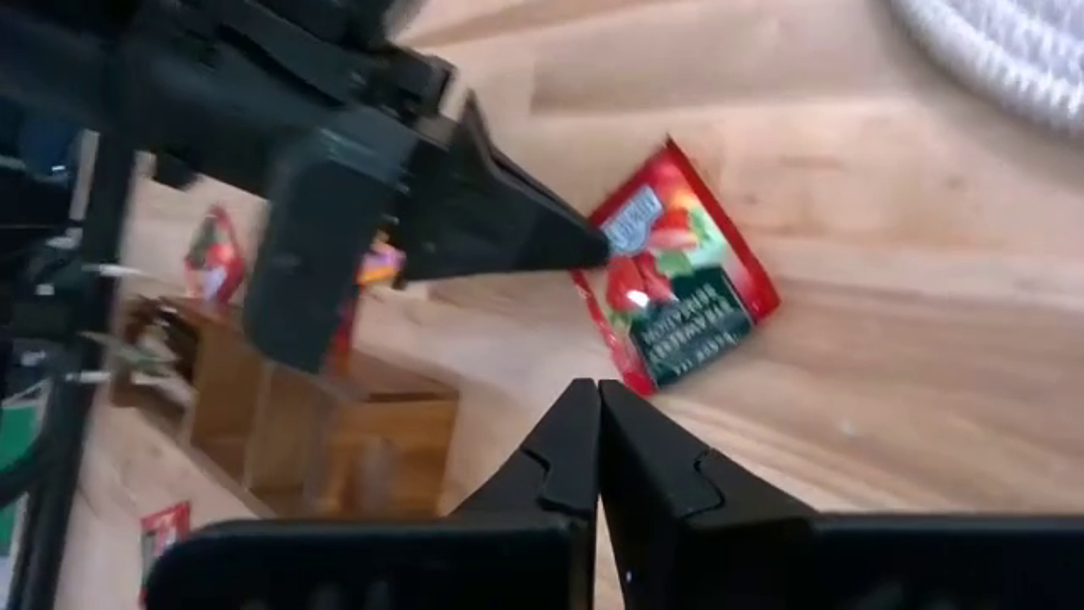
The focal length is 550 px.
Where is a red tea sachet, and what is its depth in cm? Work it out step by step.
Location: (683, 295)
Opposite edges: (609, 198), (715, 356)
Span in the image = √((715 - 609)² + (356 - 198)²) = 190 px
True span ≈ 7.3 cm
Distance from the camera = focal length · true span / span in the image = 550 · 7.3 / 190 = 21.1 cm
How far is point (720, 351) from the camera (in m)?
0.185
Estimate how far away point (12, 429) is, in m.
0.651
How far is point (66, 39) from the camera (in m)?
0.143
